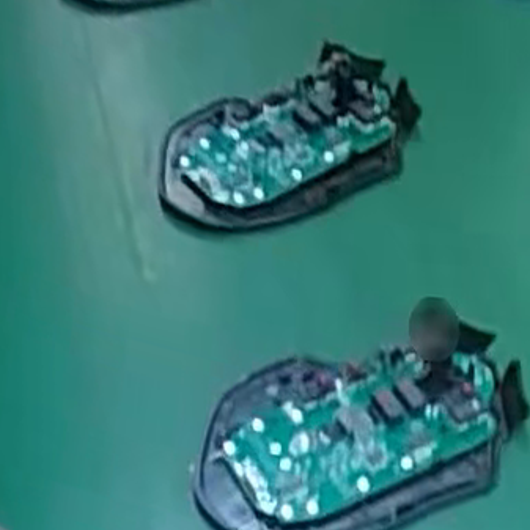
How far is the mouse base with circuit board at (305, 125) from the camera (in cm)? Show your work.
Edges: (164, 209), (407, 82)
Actual size ≈ 11.4 cm
Size in the image = √((407 - 164)² + (209 - 82)²) = 274 px
Focal length ≈ 1190 px
Depth = focal length · actual size / size in the image = 1190 · 11.4 / 274 = 49.5 cm
